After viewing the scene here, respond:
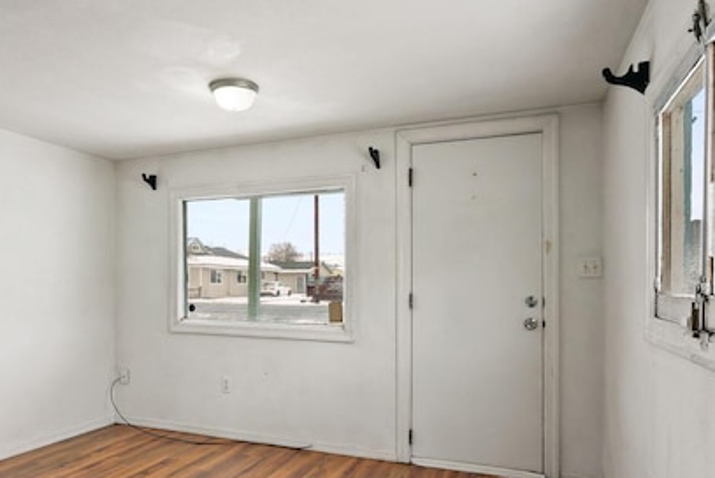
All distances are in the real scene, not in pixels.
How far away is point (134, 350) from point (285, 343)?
4.94 feet

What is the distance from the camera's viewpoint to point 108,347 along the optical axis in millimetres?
4410

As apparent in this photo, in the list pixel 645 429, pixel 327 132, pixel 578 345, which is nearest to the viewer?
pixel 645 429

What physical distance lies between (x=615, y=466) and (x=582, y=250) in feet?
4.17

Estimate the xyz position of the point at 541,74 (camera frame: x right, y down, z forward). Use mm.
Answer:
(956, -850, 2945)

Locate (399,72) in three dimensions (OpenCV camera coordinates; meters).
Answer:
(0.21, -0.85, 2.85)

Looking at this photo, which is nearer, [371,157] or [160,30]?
[160,30]

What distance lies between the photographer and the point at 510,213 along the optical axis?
3.50 metres

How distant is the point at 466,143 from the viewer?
3.63 m

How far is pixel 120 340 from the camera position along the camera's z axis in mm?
4496

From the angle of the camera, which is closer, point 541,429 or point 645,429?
point 645,429

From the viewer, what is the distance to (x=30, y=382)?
366 cm

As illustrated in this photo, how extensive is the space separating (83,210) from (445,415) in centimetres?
330

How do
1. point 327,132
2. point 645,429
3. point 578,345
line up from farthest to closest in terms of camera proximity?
point 327,132
point 578,345
point 645,429

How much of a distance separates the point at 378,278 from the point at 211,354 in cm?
156

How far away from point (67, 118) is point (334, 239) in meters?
1.99

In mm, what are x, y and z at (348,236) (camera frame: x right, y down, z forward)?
(-76, -8, 3841)

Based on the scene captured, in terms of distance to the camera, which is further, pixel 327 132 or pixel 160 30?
pixel 327 132

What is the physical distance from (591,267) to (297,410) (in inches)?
87.9

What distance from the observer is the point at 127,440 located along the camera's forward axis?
391 centimetres

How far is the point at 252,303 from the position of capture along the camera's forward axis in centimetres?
418

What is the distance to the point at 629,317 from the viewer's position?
2428mm

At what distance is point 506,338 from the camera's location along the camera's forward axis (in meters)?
3.43
